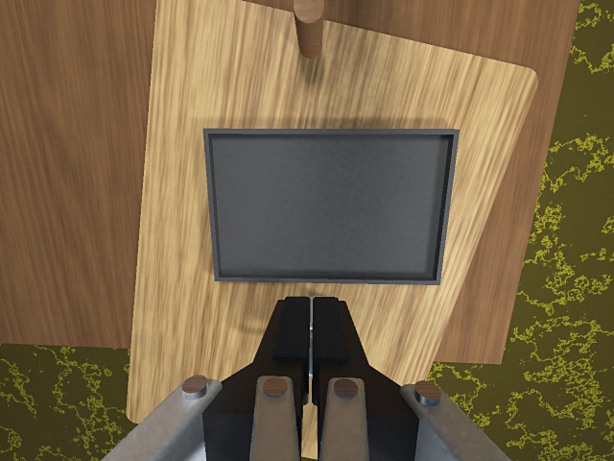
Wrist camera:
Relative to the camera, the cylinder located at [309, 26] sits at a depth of 251 millimetres.
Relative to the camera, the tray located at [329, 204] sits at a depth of 367 millimetres.
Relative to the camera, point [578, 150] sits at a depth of 1088 millimetres.
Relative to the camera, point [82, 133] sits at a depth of 361 millimetres.
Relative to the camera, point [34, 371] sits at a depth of 1408 millimetres.
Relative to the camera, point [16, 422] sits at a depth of 1488 millimetres.
